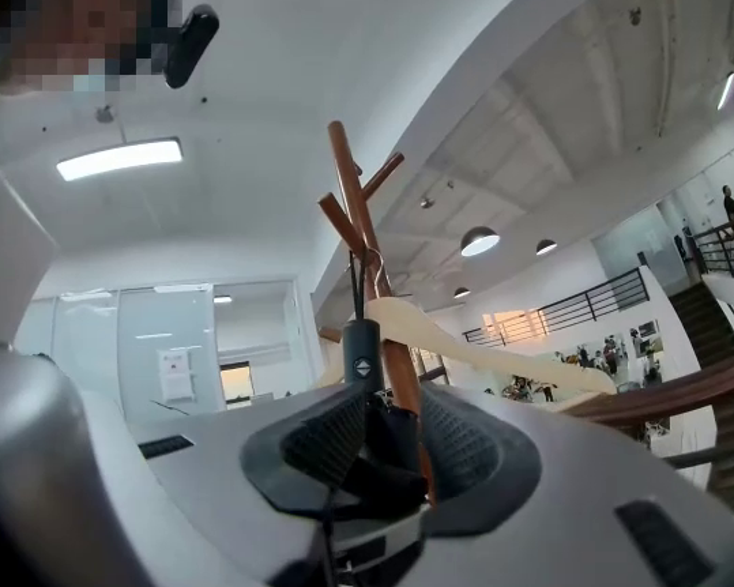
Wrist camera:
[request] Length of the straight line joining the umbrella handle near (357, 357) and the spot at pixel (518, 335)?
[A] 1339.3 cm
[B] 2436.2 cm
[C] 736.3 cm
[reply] [C] 736.3 cm
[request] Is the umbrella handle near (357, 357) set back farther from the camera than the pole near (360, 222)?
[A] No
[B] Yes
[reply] [A] No
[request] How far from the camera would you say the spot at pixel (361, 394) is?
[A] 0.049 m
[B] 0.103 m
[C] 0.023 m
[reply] [B] 0.103 m
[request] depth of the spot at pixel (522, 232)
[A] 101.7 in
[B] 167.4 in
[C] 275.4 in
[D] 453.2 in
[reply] [B] 167.4 in
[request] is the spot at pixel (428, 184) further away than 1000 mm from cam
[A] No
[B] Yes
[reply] [B] Yes
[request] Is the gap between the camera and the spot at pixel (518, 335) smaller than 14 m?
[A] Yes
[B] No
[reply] [A] Yes
